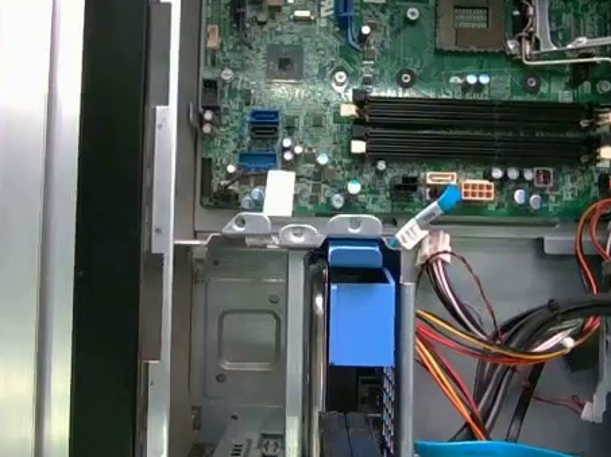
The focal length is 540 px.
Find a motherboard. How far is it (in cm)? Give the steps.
Location: (368, 68)
Endpoints: (202, 59), (588, 59)
Apparent size = 588 − 202 = 386 px
Actual size ≈ 23.0 cm
Depth = focal length × actual size ÷ apparent size = 540 × 23.0 ÷ 386 = 32.2 cm
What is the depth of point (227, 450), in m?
0.294
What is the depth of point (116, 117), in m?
0.157
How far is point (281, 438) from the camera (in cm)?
31.6
